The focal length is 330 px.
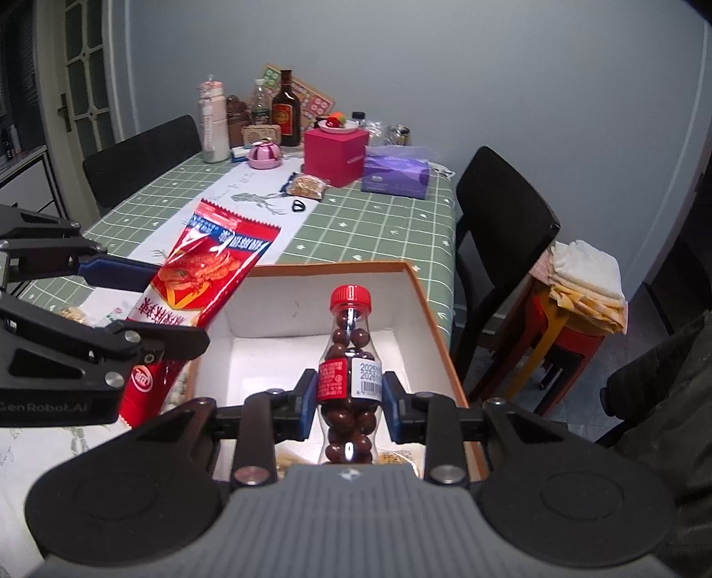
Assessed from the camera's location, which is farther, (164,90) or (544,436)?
(164,90)

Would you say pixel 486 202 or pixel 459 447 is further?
pixel 486 202

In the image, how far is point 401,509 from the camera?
0.153 ft

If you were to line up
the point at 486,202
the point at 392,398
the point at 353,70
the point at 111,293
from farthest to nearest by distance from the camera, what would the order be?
the point at 353,70
the point at 486,202
the point at 111,293
the point at 392,398

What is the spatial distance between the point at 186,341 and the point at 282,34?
101.6 centimetres

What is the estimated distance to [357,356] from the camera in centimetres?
13.7

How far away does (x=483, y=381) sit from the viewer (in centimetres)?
108.8

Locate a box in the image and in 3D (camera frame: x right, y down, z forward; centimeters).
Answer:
(386,296), at (4.0, -0.3, 38.5)

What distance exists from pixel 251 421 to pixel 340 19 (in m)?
1.015

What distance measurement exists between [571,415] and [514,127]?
1113mm

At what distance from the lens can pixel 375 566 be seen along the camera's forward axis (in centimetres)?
3.5

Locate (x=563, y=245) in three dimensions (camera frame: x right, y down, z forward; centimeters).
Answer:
(61.4, -15.8, 81.6)

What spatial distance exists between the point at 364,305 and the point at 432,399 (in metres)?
0.067

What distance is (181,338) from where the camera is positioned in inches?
5.24

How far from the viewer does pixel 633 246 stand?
87.3 cm

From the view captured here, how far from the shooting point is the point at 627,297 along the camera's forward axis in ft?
3.295

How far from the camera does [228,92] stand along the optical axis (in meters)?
0.902

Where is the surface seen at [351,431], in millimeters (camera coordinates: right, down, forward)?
(0, 52, 125)
